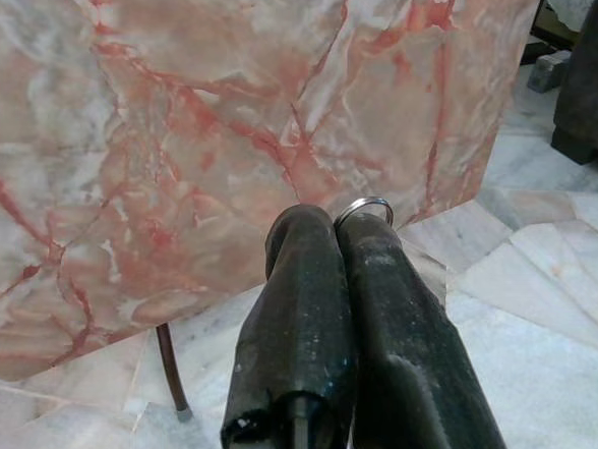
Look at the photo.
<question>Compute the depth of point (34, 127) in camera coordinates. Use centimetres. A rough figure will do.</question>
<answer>39 cm</answer>
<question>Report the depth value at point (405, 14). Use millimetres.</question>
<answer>487 mm</answer>
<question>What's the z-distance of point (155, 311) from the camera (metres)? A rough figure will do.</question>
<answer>0.61 m</answer>
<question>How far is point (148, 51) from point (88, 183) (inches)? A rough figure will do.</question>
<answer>6 in</answer>
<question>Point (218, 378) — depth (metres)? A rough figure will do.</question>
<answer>0.82 m</answer>
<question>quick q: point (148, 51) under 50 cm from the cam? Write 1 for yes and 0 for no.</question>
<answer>1</answer>
